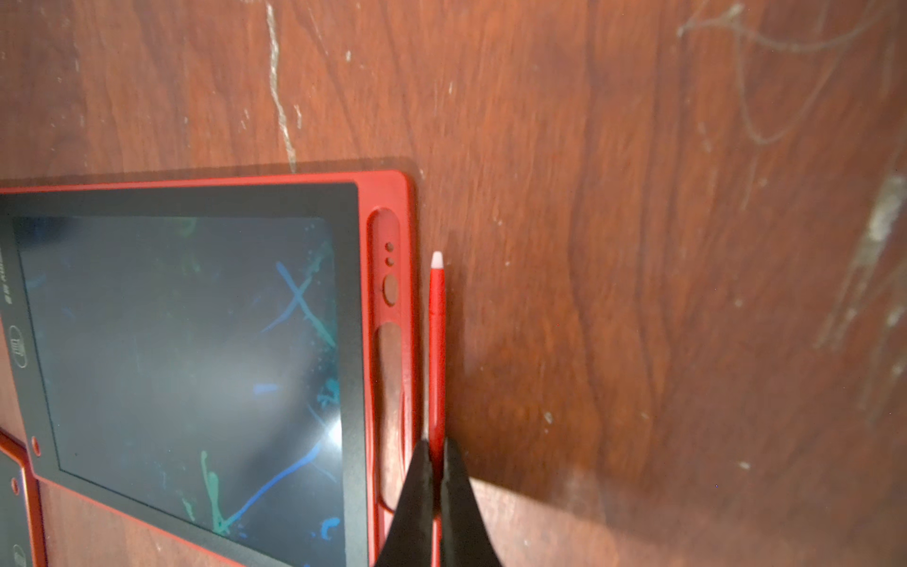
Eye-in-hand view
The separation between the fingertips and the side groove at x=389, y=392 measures 0.025 m.
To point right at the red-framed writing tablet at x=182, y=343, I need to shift 0.098 m to the left and 0.015 m up.
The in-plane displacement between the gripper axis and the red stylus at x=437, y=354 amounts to 0.002 m to the left and 0.033 m up.
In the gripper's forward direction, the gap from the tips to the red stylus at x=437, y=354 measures 0.005 m.
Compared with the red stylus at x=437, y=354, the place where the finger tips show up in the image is lower.
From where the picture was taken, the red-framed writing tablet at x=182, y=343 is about 0.119 m away.
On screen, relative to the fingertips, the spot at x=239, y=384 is higher.
